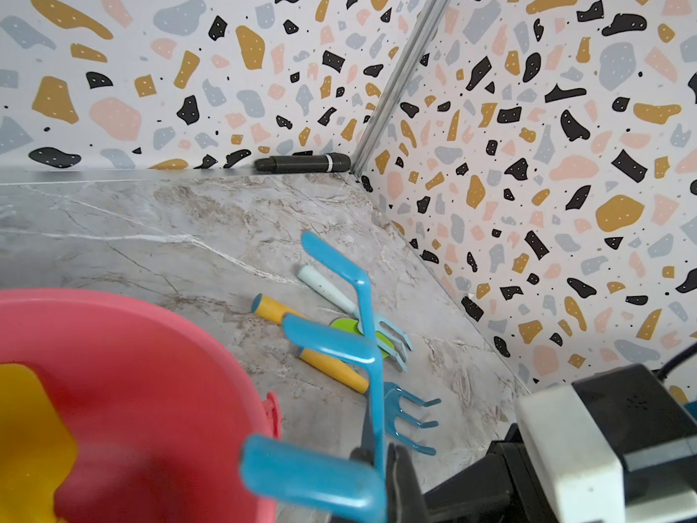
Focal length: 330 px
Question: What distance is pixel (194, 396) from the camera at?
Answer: 23.7 centimeters

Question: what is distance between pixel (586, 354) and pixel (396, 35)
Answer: 68.5 centimeters

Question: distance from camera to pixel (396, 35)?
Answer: 65.6 centimeters

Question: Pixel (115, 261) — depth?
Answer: 42.0 centimeters

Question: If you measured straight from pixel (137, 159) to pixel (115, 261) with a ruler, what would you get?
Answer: 18.3 centimeters

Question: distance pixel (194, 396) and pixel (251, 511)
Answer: 8.7 centimeters

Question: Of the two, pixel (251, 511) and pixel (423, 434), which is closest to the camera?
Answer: pixel (251, 511)

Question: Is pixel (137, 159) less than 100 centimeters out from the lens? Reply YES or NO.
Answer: YES

